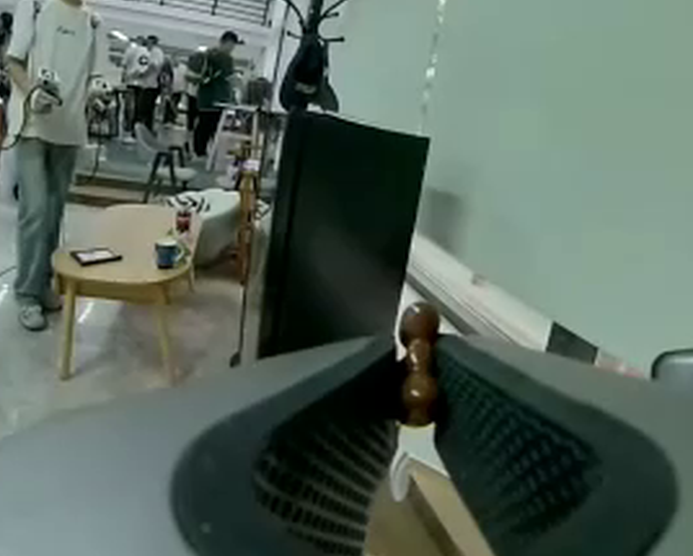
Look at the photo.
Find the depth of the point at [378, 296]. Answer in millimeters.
Roughly 1138mm from the viewpoint.
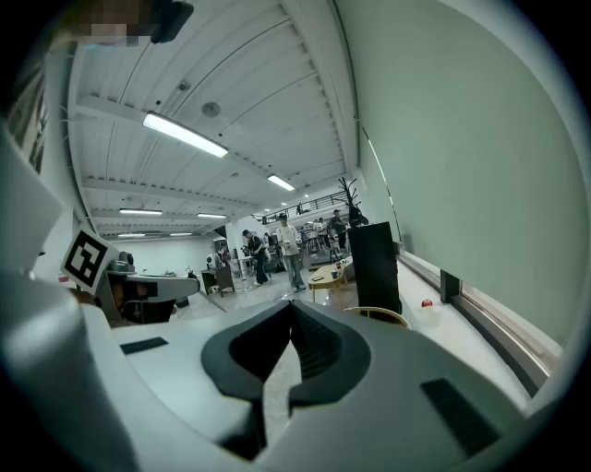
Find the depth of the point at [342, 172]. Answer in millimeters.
Roughly 4166mm from the viewpoint.
